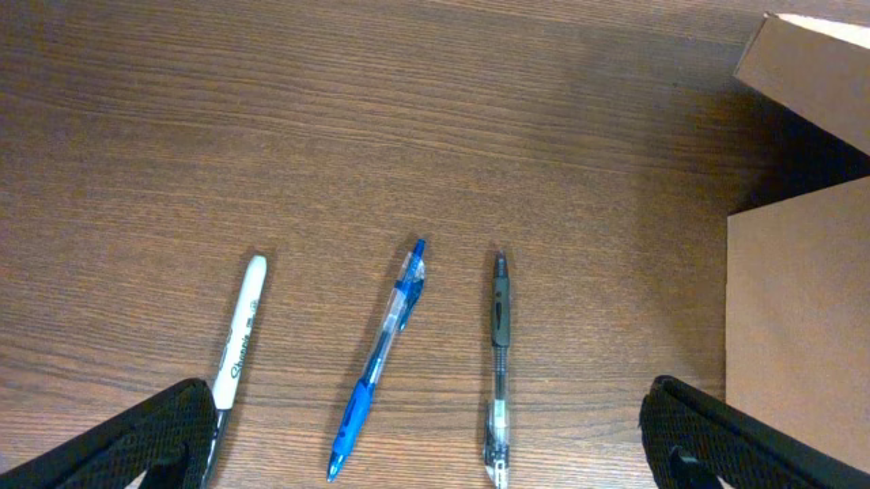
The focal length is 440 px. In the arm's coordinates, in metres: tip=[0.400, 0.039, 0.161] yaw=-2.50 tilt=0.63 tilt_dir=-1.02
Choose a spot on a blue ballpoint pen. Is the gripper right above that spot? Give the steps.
Blue ballpoint pen: pixel (378, 360)
Spot straight below the gripper: (415, 350)
Error right in the image ≈ -0.021 m
Error up in the image ≈ -0.006 m
Image right, in the arm's axes = (cos(yaw), sin(yaw)) = (cos(-2.50), sin(-2.50)) = (-0.801, -0.598)
Image up, in the arm's axes = (-sin(yaw), cos(yaw)) = (0.598, -0.801)
Move = error right * image right + error up * image up = -0.021 * (-0.801, -0.598) + (-0.006) * (0.598, -0.801) = (0.013, 0.017) m
Target = tip + move = (0.400, 0.039) + (0.013, 0.017) = (0.413, 0.056) m
Distance to move = sqrt(0.013^2 + 0.017^2) = 0.021 m
Lined up (within 0.02 m)? 0.021 >= 0.02, so no
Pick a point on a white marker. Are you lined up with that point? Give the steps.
White marker: pixel (241, 333)
Spot straight below the gripper: (415, 350)
Error right in the image ≈ -0.098 m
Error up in the image ≈ 0.009 m
Image right, in the arm's axes = (cos(yaw), sin(yaw)) = (cos(-2.50), sin(-2.50)) = (-0.801, -0.598)
Image up, in the arm's axes = (-sin(yaw), cos(yaw)) = (0.598, -0.801)
Move = error right * image right + error up * image up = -0.098 * (-0.801, -0.598) + 0.009 * (0.598, -0.801) = (0.084, 0.051) m
Target = tip + move = (0.400, 0.039) + (0.084, 0.051) = (0.484, 0.090) m
Distance to move = sqrt(0.084^2 + 0.051^2) = 0.098 m
Lined up (within 0.02 m)? 0.098 >= 0.02, so no
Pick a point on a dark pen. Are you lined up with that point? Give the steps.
Dark pen: pixel (496, 367)
Spot straight below the gripper: (415, 350)
Error right in the image ≈ 0.049 m
Error up in the image ≈ -0.009 m
Image right, in the arm's axes = (cos(yaw), sin(yaw)) = (cos(-2.50), sin(-2.50)) = (-0.801, -0.598)
Image up, in the arm's axes = (-sin(yaw), cos(yaw)) = (0.598, -0.801)
Move = error right * image right + error up * image up = 0.049 * (-0.801, -0.598) + (-0.009) * (0.598, -0.801) = (-0.045, -0.022) m
Target = tip + move = (0.400, 0.039) + (-0.045, -0.022) = (0.355, 0.017) m
Distance to move = sqrt((-0.045)^2 + (-0.022)^2) = 0.050 m
Lined up (within 0.02 m)? 0.050 >= 0.02, so no
